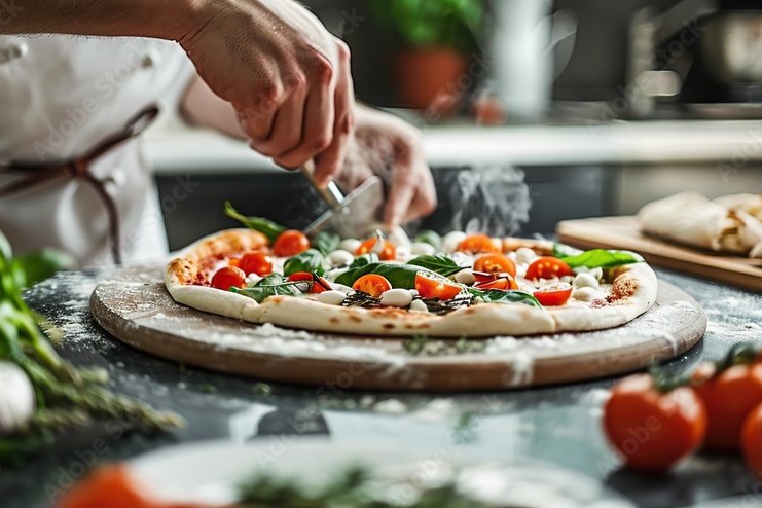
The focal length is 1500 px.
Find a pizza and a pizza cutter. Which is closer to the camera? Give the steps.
Pizza: pixel (407, 284), depth ≈ 94.7 cm
Pizza cutter: pixel (347, 207), depth ≈ 112.0 cm
Depths: 94.7 < 112.0
Answer: pizza
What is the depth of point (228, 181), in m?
1.58
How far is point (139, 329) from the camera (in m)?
0.88
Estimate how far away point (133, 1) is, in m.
0.91
